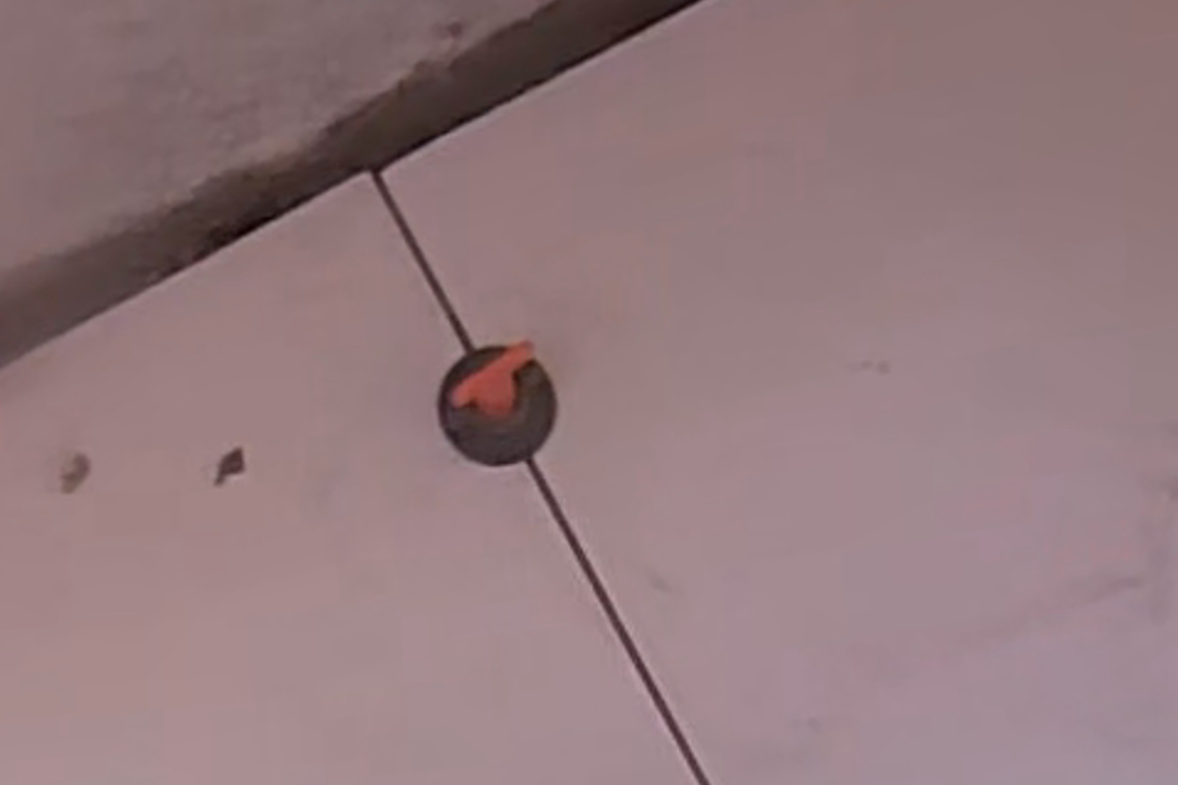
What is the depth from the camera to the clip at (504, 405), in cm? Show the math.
Edges: (496, 344), (496, 469)
Physical size across the view ~ 3.6 cm
Apparent size = 469 - 344 = 125 px
Focal length ~ 1660 px
Depth = focal length * physical size / apparent size = 1660 * 3.6 / 125 = 47.8 cm
